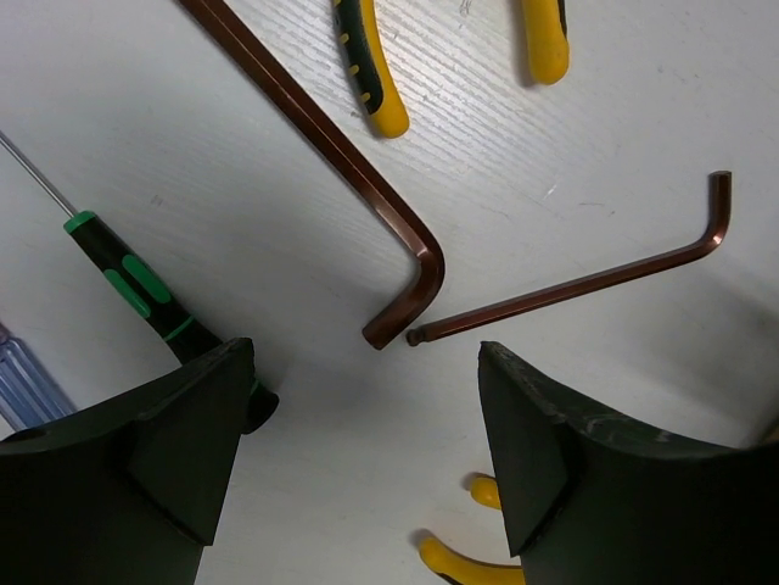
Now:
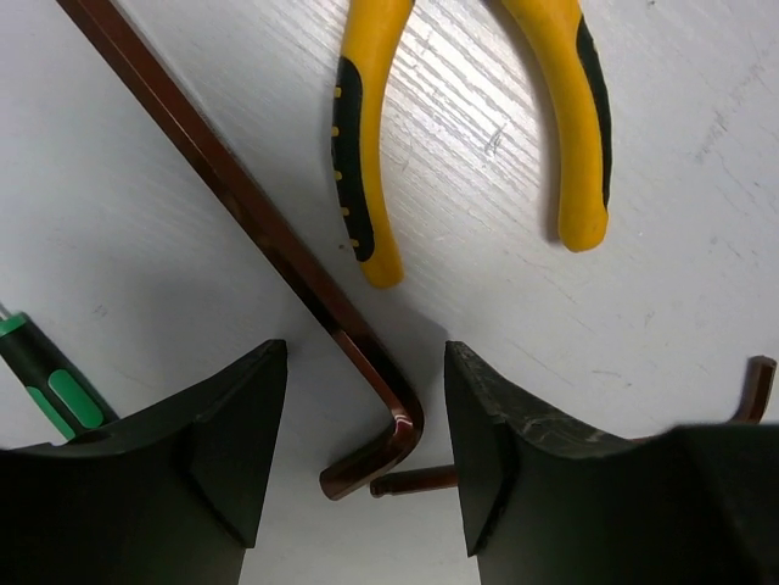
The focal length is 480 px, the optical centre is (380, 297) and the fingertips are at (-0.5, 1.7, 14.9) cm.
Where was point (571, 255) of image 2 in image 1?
[544, 94]
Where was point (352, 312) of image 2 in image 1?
[370, 166]
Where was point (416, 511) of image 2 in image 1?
[449, 357]
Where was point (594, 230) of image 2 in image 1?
[559, 57]
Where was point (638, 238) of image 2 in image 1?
[597, 74]
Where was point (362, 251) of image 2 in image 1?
[373, 102]
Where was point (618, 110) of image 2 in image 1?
out of view
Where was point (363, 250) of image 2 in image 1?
[374, 100]
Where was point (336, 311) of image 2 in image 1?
[357, 164]
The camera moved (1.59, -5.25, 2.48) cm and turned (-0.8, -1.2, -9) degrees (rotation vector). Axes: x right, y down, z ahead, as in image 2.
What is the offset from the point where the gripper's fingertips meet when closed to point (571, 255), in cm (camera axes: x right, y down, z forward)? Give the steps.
Same point in image 1: (544, 94)
Lens distortion: small
With the camera's turn undone = (544, 94) rotated by (0.8, 1.2, 9) degrees = (587, 114)
Shift in y = 114 - 255 = -141 px
Pixels from centre = 114 - 297 = -183 px
Depth = (focal length * move down - pixels from centre * move ahead) / shift = (480 * (-5.25) - (-183) * 2.48) / (-141) = (-2520 - (-453.84)) / (-141) = -2066.16 / (-141) = 14.7 cm
Right of the camera = (x - centre x) * depth / focal length = (571 - 380) * 14.7 / 480 = 5.8 cm
Down from the camera = (y - centre y) * depth / focal length = (255 - 297) * 14.7 / 480 = -1.3 cm
Offset = (right, down, depth) - fingertips = (5.8, -1.3, 14.7) - (-0.5, 1.7, 14.9) = (6.3, -3.0, -0.2) cm
Would closing now pinch that exact spot? no
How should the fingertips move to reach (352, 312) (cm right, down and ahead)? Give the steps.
Same point in image 1: (370, 166)
Lens distortion: small
With the camera's turn undone = (370, 166) rotated by (0.8, 1.2, 9) degrees = (401, 160)
Shift in y = 160 - 312 = -152 px
Pixels from centre = 160 - 297 = -137 px
Depth = (focal length * move down - pixels from centre * move ahead) / shift = (480 * (-5.25) - (-137) * 2.48) / (-152) = (-2520 - (-339.76)) / (-152) = -2180.24 / (-152) = 14.3 cm
Right of the camera = (x - centre x) * depth / focal length = (352 - 380) * 14.3 / 480 = -0.8 cm
Down from the camera = (y - centre y) * depth / focal length = (312 - 297) * 14.3 / 480 = 0.4 cm
Offset = (right, down, depth) - fingertips = (-0.8, 0.4, 14.3) - (-0.5, 1.7, 14.9) = (-0.3, -1.3, -0.6) cm
Would closing now pinch that exact spot? maybe
